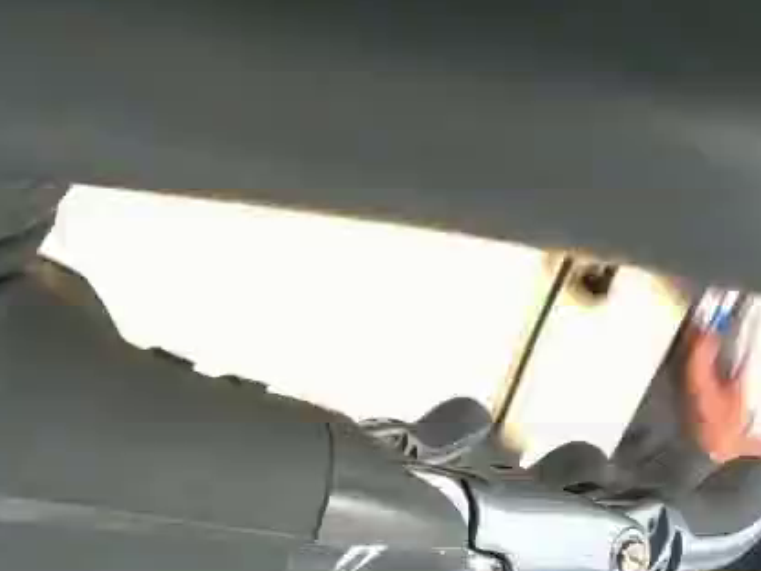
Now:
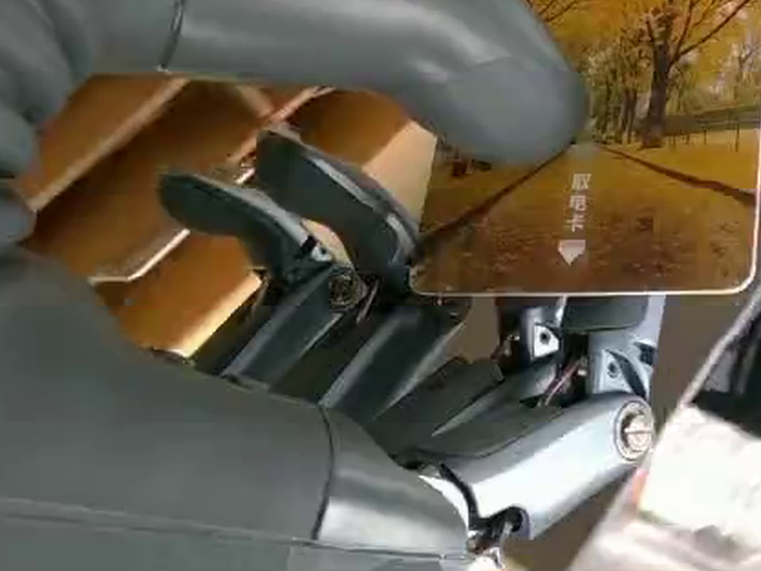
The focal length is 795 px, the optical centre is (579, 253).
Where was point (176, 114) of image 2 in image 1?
out of view
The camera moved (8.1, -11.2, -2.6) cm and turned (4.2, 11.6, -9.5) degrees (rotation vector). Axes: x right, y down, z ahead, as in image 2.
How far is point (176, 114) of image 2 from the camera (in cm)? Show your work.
Same point in image 1: out of view, so can't triangulate
Depth ~ 28.1 cm
